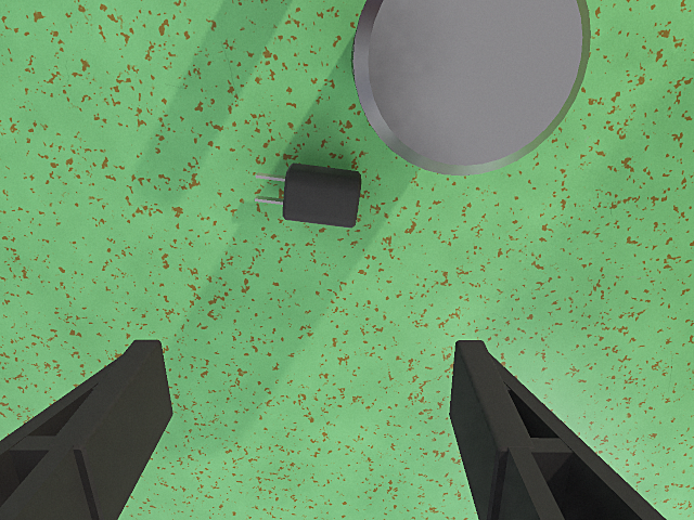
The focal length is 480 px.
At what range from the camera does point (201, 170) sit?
0.871 feet

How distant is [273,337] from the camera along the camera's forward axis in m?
0.307

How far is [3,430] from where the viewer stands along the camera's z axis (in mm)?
337

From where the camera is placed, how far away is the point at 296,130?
257 millimetres

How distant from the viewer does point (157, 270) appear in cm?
28.9

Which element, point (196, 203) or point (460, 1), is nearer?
point (460, 1)

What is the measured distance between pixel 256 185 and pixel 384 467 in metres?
0.223

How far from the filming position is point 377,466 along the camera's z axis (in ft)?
1.146

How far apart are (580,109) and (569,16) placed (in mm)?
142

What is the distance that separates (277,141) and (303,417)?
7.41 inches

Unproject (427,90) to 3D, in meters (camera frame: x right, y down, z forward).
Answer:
(0.023, -0.047, 0.134)

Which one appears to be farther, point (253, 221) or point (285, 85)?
point (253, 221)

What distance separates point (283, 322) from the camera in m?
0.303

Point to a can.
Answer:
[468,77]

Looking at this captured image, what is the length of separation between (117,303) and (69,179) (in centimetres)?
7.9

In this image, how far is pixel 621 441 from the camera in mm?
339

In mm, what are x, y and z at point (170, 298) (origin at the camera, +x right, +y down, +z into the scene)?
(-109, 24, 296)

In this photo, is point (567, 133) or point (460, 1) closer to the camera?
point (460, 1)

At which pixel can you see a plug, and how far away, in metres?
(318, 195), 0.243 metres
